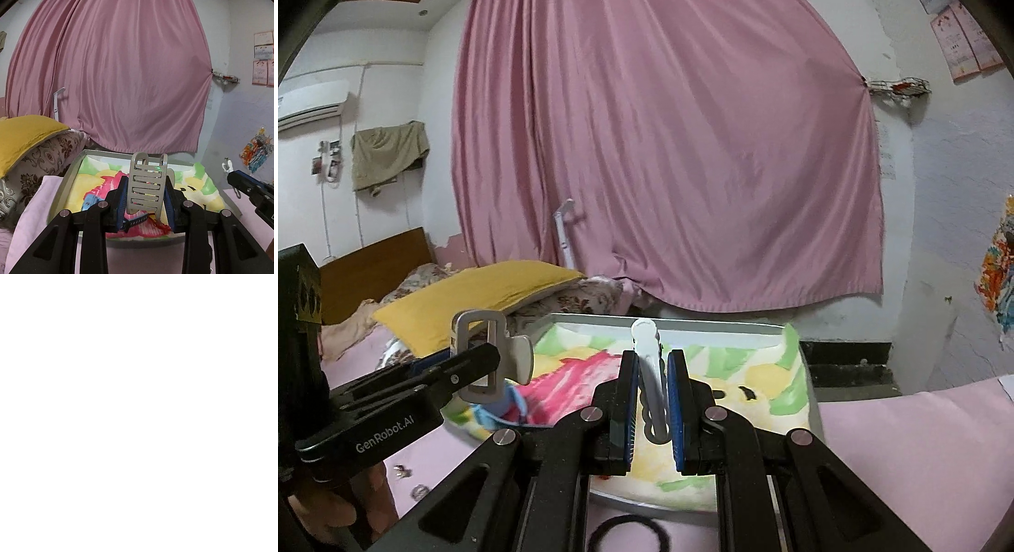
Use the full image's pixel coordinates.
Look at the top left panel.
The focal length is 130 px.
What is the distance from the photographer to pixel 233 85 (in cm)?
106.6

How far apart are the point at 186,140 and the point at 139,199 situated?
1.374 m

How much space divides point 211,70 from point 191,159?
1085 mm

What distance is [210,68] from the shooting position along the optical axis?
1104mm

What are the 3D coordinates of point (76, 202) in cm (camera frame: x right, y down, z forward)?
(-11.1, 11.4, 19.4)

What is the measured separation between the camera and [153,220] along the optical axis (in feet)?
0.620

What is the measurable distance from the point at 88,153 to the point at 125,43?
1.144 m

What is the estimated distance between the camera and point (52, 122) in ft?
2.115

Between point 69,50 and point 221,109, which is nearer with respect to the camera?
point 69,50

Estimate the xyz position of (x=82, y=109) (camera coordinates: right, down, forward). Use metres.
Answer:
(-0.545, -0.276, 1.190)

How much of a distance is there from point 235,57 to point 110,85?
1460 mm

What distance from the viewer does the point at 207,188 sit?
0.295m

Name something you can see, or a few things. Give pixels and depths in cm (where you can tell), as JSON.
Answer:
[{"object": "blue strap", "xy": [135, 221], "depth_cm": 16.7}, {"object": "bright cartoon cloth", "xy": [198, 185], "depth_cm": 31.2}, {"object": "white slide clip", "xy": [226, 166]}]

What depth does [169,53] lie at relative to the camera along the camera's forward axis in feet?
3.406

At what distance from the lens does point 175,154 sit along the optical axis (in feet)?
4.700

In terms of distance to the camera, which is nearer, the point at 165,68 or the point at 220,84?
the point at 165,68

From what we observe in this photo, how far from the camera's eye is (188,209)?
0.213 ft

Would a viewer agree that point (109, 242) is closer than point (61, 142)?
Yes
